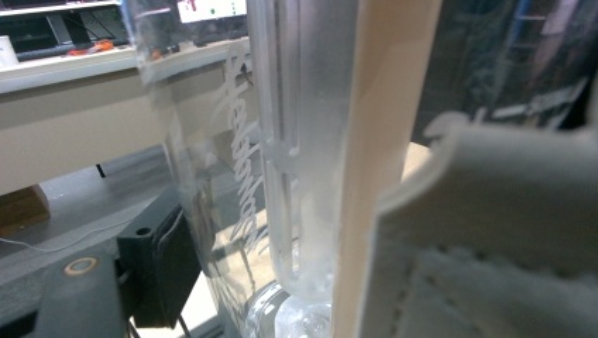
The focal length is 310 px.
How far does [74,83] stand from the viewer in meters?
1.18

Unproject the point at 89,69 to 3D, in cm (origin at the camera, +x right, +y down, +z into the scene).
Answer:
(-80.8, -38.5, 117.0)

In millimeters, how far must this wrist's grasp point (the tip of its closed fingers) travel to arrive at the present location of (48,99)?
1444

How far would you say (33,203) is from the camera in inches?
58.02

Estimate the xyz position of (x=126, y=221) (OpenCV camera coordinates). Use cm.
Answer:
(-83.3, 25.3, 146.6)

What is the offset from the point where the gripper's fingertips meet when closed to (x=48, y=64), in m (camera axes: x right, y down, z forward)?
(-0.927, -0.394, 0.999)

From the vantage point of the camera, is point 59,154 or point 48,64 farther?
point 59,154

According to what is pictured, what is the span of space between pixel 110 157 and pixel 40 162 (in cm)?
24.5

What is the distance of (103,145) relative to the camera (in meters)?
1.33

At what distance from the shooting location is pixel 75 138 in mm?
1256

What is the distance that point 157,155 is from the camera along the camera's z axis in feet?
6.74

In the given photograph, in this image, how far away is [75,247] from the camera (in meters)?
1.33

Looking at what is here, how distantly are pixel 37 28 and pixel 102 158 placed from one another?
8.541ft

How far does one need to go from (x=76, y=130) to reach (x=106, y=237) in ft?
1.61

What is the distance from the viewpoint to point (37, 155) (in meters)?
1.20

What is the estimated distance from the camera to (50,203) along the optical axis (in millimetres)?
1645

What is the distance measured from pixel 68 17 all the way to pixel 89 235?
43.37 inches

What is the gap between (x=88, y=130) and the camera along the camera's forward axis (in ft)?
4.17

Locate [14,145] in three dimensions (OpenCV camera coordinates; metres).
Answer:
(-1.078, -0.090, 1.152)

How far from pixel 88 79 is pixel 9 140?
357 millimetres

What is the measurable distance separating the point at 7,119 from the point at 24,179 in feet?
0.82
